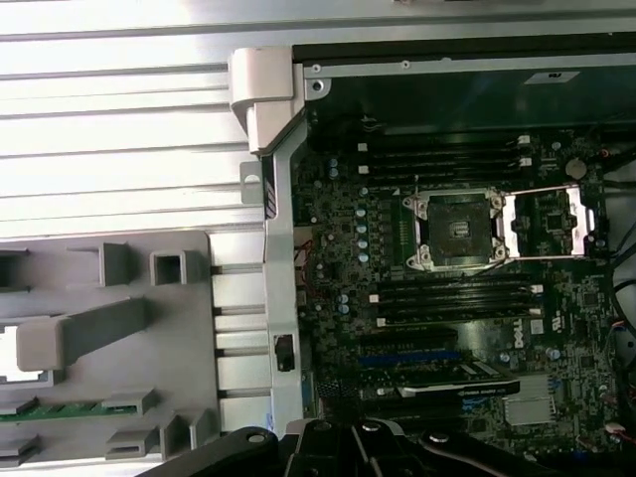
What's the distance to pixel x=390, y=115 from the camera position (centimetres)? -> Somewhere near 31.4 cm.
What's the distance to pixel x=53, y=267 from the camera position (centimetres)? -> Somewhere near 37.2 cm.
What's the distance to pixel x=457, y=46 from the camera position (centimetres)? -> Somewhere near 21.7 cm.
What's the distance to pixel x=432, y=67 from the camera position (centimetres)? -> Somewhere near 21.7 cm.
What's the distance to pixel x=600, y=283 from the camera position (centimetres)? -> Somewhere near 36.8 cm.
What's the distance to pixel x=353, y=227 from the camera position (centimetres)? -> Somewhere near 36.3 cm.
